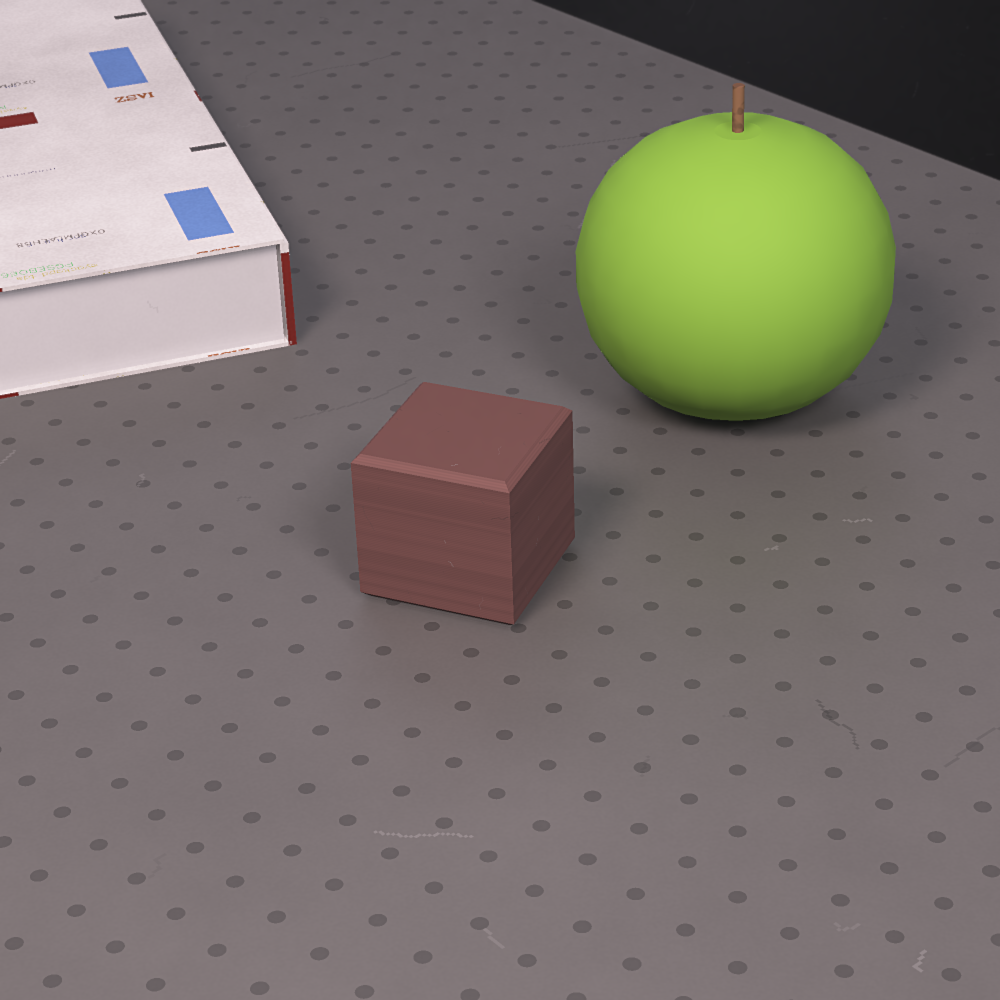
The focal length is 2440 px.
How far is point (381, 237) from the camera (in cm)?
62.0
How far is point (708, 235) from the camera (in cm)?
49.7
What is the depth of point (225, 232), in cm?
56.2
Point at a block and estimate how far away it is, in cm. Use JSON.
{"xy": [464, 501], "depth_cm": 46.0}
